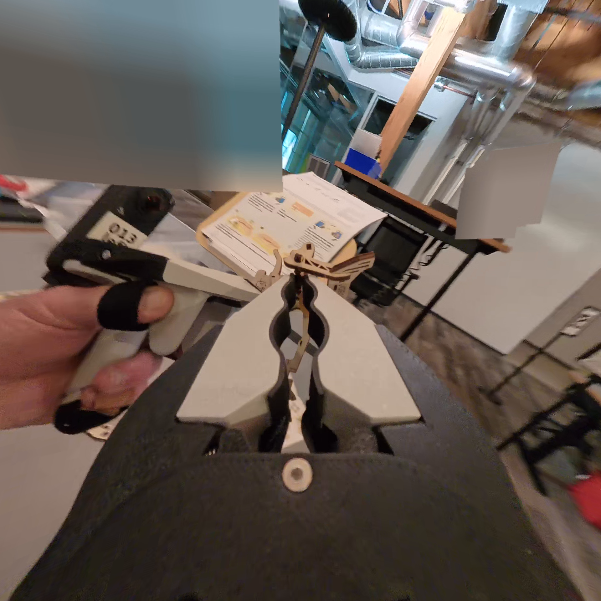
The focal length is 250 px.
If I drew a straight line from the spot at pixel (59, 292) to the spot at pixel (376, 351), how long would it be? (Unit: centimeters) Around 18.2 cm.
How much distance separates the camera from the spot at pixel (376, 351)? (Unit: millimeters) Maybe 83 mm.
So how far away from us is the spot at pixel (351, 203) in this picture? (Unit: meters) Roughly 0.706 m from the viewpoint.
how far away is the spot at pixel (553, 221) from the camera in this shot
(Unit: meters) Maybe 3.528 m.
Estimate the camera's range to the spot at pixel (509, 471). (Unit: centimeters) I'd say 179.7 cm.
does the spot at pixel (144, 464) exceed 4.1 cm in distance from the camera yes
